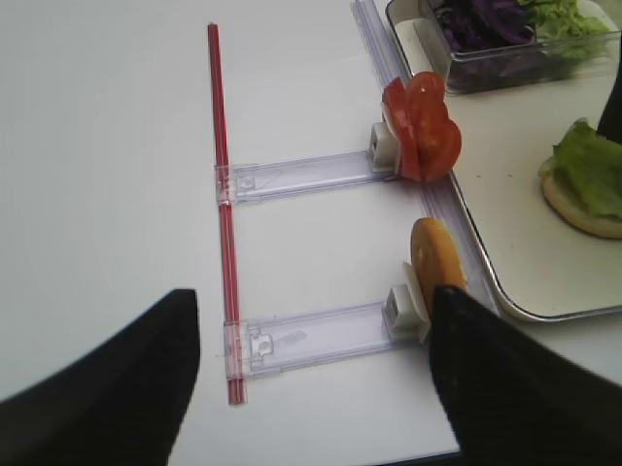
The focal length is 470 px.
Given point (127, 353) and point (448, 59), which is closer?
point (127, 353)

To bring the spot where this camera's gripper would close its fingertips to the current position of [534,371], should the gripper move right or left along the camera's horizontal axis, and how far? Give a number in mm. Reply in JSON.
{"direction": "right", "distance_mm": 35}

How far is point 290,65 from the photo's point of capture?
40.6 centimetres

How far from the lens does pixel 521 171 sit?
13.64 inches

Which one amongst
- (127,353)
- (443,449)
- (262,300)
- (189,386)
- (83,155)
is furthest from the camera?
(83,155)

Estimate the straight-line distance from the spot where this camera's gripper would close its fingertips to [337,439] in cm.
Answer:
16.3

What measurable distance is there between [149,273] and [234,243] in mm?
57

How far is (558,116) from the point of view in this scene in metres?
0.37

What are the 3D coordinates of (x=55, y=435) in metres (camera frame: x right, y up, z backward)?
(-0.031, -0.027, -0.058)

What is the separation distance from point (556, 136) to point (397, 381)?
0.23 meters

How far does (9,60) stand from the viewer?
0.42 metres

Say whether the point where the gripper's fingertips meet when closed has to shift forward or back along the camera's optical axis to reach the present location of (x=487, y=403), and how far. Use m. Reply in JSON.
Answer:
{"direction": "back", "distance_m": 0.031}

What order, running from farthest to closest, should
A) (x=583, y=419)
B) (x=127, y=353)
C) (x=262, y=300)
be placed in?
(x=262, y=300), (x=127, y=353), (x=583, y=419)

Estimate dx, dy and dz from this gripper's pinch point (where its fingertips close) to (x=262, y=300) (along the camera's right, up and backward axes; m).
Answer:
(-0.032, -0.028, -0.176)

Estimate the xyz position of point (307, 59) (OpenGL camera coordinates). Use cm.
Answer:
(-0.4, 13.0, -41.0)

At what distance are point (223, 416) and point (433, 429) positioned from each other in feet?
0.37

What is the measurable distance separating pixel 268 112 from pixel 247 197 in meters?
0.08

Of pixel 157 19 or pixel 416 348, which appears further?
pixel 157 19

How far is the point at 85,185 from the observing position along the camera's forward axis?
343 mm

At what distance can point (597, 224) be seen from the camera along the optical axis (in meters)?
0.31

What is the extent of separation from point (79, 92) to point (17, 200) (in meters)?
0.11

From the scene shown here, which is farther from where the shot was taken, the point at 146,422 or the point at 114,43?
the point at 114,43

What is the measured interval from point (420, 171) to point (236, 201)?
5.07 inches

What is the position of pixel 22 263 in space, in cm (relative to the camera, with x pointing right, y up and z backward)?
(-18.7, -3.4, -31.1)

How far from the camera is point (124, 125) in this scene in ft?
1.22

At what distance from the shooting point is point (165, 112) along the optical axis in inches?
14.95

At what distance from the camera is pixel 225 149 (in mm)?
358
